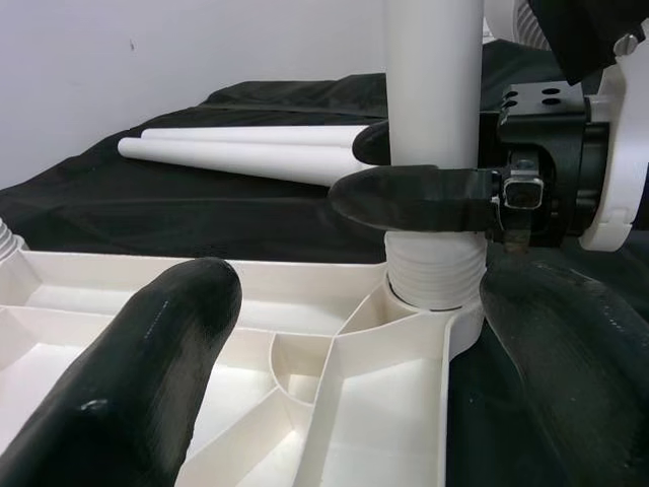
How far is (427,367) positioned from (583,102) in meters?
0.128

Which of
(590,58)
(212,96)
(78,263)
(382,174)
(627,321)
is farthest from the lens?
(212,96)

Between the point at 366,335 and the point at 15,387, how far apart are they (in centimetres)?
20.8

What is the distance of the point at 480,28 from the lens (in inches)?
5.37

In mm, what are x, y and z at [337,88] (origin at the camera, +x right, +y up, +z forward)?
(10, 215, 571)

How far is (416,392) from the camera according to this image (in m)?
0.189

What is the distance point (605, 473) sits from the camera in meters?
0.062

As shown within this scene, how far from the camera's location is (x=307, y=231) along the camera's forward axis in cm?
31.4

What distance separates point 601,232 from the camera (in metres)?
0.131

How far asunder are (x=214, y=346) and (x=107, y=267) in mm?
240

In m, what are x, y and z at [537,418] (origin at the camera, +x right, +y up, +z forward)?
(0.039, -0.033, 0.077)

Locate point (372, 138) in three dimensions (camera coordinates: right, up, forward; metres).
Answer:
(0.020, 0.049, 0.194)

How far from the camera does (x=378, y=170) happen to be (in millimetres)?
147

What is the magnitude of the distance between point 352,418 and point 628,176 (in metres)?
0.143

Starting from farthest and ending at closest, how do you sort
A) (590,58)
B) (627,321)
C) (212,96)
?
(212,96) > (590,58) > (627,321)

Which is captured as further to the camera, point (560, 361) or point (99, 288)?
point (99, 288)

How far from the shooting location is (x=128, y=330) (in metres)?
0.064

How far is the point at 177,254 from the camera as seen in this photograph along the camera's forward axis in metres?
0.325

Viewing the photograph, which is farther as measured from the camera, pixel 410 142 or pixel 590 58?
pixel 410 142

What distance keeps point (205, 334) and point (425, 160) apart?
0.106 meters

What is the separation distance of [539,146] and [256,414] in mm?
150

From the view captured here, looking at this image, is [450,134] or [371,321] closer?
[450,134]

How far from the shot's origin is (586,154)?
0.129 metres
